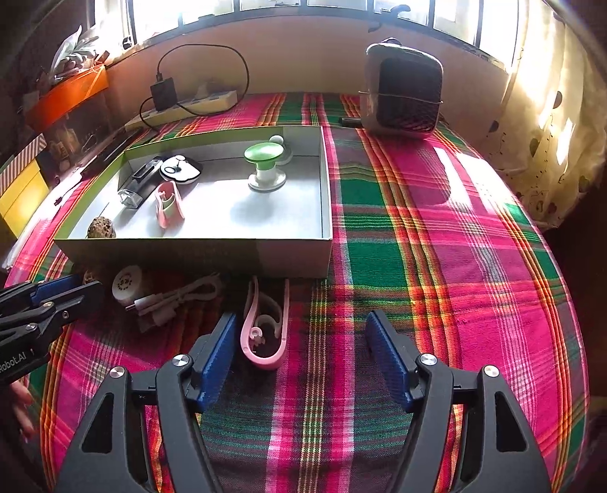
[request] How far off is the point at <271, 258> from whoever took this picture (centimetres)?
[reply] 12.4
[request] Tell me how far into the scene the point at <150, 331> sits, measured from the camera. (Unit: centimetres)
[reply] 11.7
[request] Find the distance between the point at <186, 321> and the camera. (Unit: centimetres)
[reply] 12.3
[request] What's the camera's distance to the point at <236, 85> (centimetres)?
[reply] 41.2
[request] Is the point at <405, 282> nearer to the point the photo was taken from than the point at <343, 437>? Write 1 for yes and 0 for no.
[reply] 0
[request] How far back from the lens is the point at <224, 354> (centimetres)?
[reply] 8.9
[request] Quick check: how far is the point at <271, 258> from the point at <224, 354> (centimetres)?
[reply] 5.6
